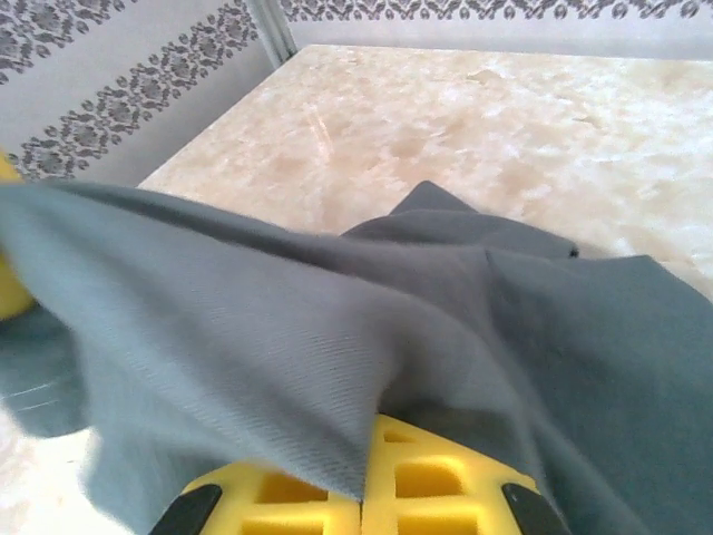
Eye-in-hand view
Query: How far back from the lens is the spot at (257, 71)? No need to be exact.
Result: approx. 0.78 m
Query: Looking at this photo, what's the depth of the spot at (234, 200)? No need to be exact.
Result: approx. 0.52 m
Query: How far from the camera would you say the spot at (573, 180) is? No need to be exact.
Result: approx. 0.38 m
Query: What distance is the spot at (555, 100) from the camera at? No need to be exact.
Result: approx. 0.45 m
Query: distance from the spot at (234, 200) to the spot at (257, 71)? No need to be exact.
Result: approx. 0.38 m
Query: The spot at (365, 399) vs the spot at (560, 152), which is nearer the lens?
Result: the spot at (365, 399)
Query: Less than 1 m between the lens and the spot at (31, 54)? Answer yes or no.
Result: yes
